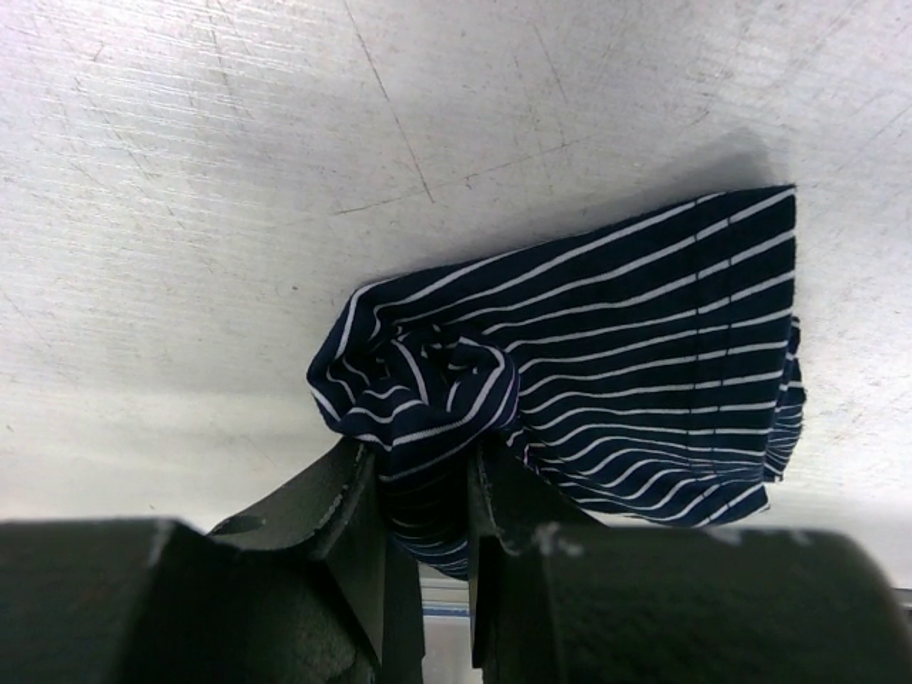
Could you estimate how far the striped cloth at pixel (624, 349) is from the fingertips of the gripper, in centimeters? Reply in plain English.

The striped cloth at pixel (624, 349) sits 5.2 centimeters from the gripper's fingertips.

